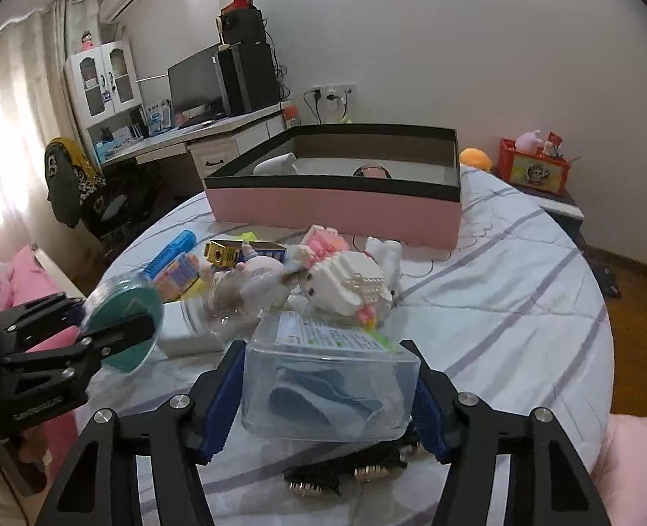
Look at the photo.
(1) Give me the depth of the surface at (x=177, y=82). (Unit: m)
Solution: 1.340m
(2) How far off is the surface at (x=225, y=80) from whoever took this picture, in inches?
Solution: 41.9in
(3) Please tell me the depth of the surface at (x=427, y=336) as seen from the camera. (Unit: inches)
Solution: 6.4in
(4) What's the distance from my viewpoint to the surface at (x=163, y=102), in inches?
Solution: 64.9in
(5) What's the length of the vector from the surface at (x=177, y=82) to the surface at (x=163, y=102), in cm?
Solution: 43.4cm
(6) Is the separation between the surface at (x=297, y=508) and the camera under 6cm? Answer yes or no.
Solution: No
